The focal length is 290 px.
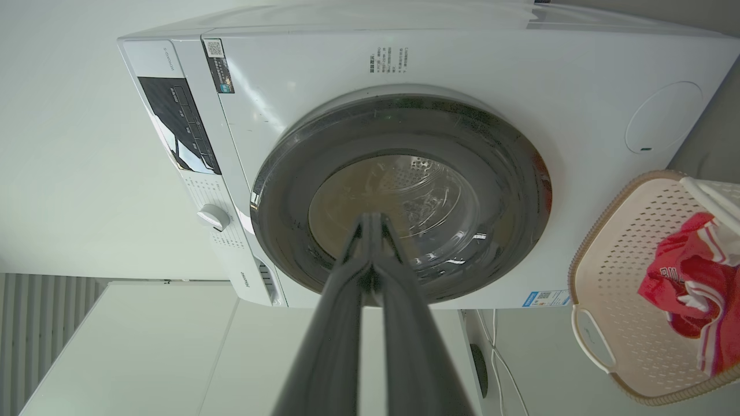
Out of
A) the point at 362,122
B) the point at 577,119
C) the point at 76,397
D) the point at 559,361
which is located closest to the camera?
the point at 362,122

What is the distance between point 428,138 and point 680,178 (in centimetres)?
30.3

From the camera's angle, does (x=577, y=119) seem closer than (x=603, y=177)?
Yes

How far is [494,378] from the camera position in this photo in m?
1.23

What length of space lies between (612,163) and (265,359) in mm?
1320

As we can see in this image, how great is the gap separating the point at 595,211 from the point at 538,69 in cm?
31.2

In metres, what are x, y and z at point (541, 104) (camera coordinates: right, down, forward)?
(0.241, -0.141, 0.391)

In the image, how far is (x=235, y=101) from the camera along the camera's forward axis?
393mm

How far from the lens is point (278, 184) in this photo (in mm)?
420

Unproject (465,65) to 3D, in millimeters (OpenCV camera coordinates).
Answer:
(124, -179, 359)

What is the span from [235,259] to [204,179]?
20.6 cm

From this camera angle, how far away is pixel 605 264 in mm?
510

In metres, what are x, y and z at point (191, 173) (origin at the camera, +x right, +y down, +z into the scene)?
(-0.300, -0.056, 0.486)

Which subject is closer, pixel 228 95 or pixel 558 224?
pixel 228 95

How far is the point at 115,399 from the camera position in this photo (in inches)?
43.04

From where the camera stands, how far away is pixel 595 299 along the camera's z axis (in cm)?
51.3

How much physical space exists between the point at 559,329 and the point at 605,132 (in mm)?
623

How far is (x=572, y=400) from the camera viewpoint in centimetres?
73.5

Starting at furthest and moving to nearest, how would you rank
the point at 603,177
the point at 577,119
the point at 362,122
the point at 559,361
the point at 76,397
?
the point at 76,397 → the point at 559,361 → the point at 603,177 → the point at 577,119 → the point at 362,122

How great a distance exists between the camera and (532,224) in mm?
476

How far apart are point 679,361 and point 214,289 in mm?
1689

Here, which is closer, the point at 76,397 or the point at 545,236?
the point at 545,236

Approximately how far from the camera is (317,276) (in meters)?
0.59
